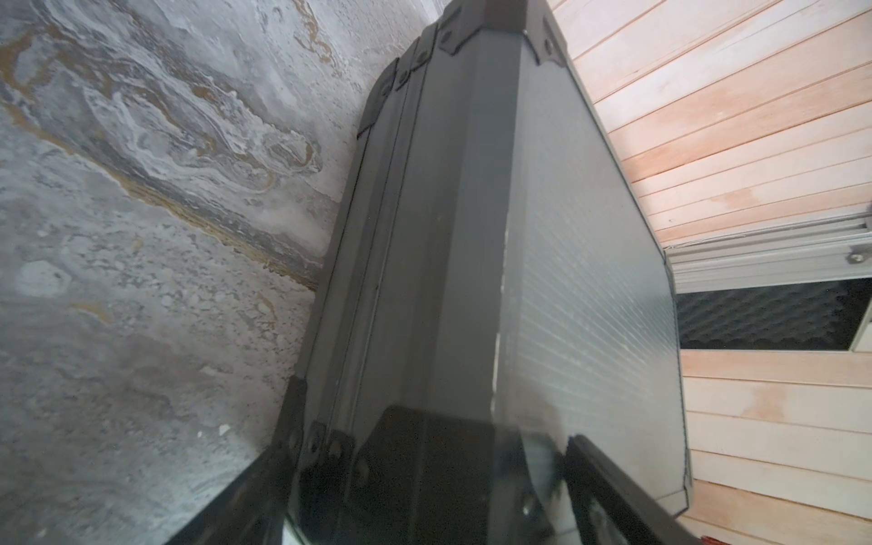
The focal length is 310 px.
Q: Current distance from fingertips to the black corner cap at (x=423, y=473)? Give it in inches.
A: 1.1 in
